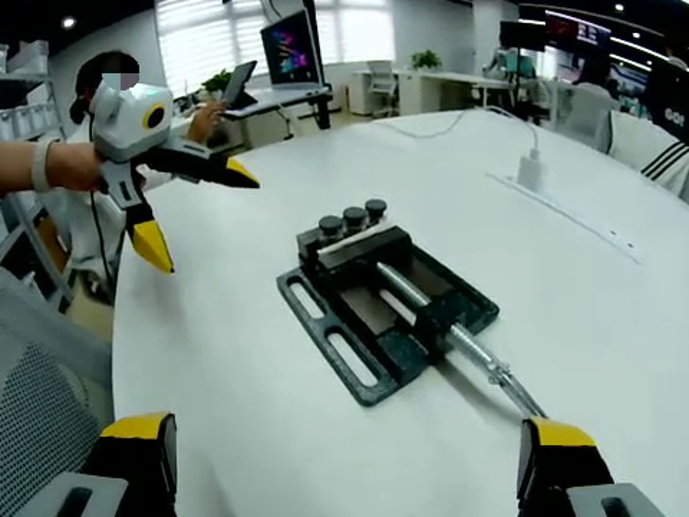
Q: Quick one: depth of pixel [244, 325]? Round it.
A: ~24 centimetres
Q: Checking: how far is pixel [382, 441] from pixel [181, 61]? Round it.
A: ~461 centimetres
Q: Is pixel [414, 46] located more distant from the camera compared to pixel [129, 389]? Answer yes or no.
A: Yes
